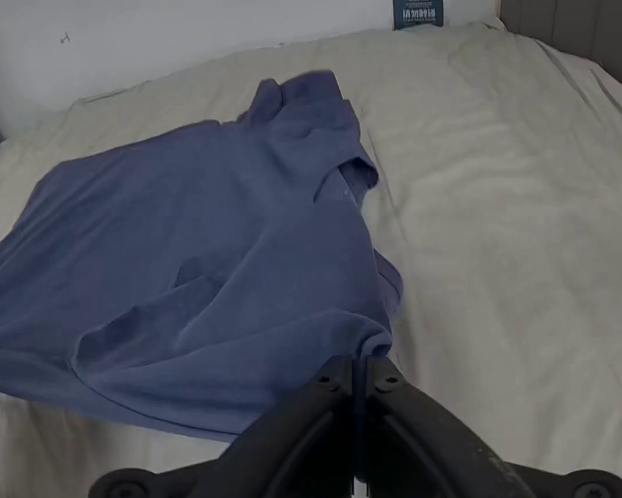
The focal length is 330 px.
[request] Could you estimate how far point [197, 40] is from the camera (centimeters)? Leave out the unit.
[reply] 92.5
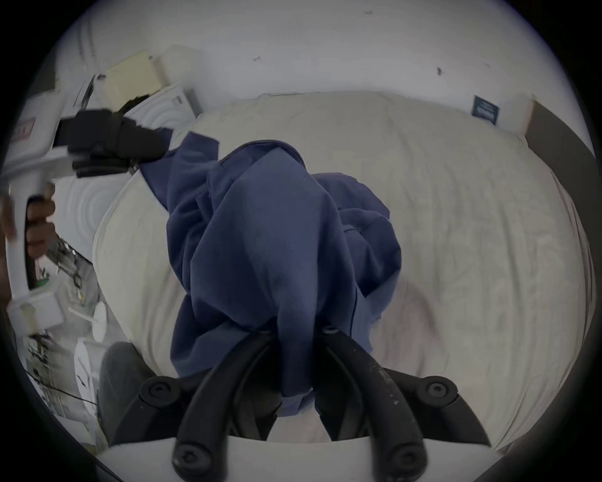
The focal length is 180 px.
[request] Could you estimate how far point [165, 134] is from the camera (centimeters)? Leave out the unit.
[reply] 11.6
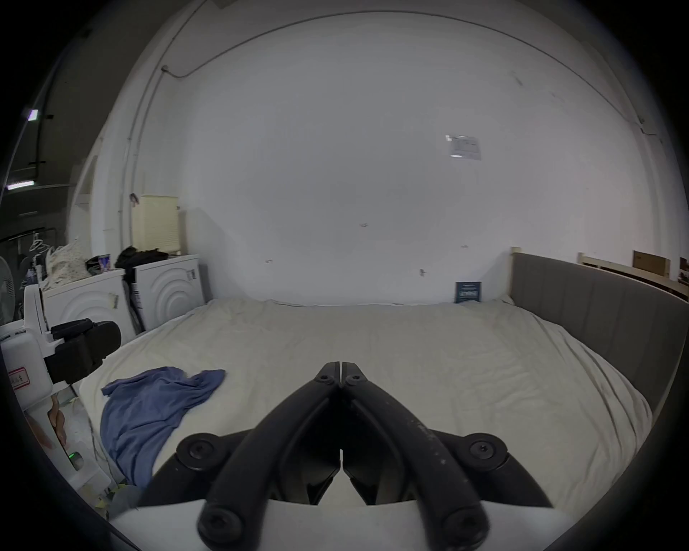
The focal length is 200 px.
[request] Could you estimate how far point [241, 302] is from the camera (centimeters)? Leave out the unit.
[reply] 120.5
